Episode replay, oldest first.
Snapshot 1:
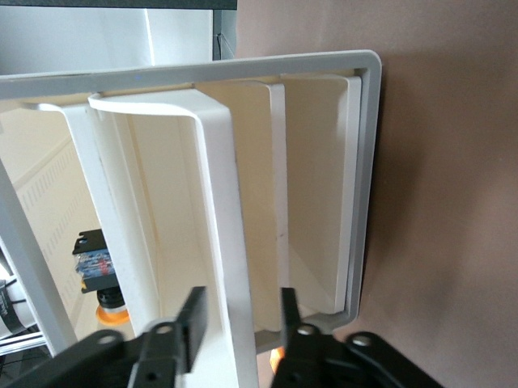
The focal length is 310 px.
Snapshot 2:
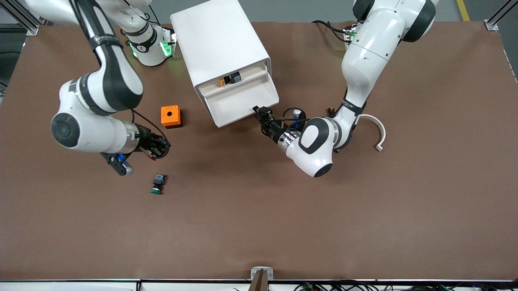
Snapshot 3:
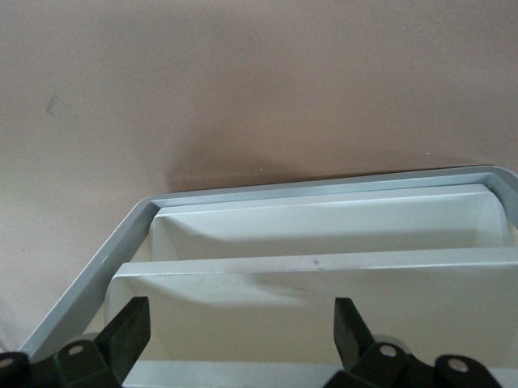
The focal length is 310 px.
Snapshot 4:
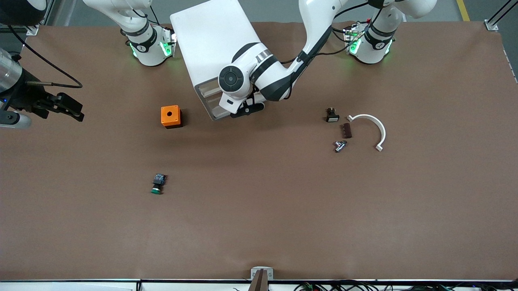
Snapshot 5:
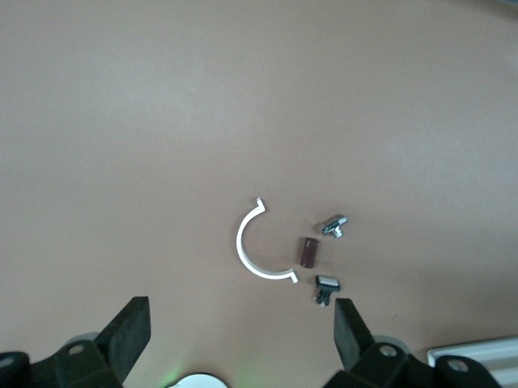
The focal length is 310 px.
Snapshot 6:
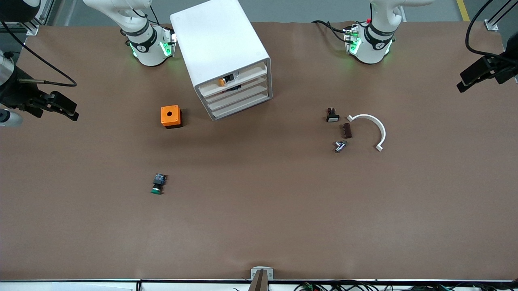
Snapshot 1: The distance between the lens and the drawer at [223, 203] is 0.128 m.
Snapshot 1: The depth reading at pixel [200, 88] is 0.217 m.
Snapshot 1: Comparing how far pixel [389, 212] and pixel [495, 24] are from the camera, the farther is pixel [389, 212].
